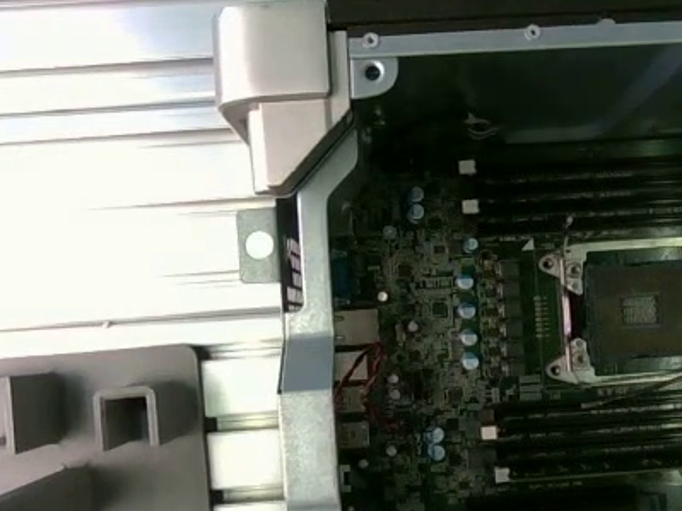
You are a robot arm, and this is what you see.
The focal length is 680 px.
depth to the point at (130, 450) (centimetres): 37.2
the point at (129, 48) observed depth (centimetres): 39.9
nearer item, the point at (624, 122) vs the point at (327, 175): point at (327, 175)
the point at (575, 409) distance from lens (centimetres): 33.6
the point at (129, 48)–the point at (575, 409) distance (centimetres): 31.2
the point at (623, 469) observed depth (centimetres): 32.7
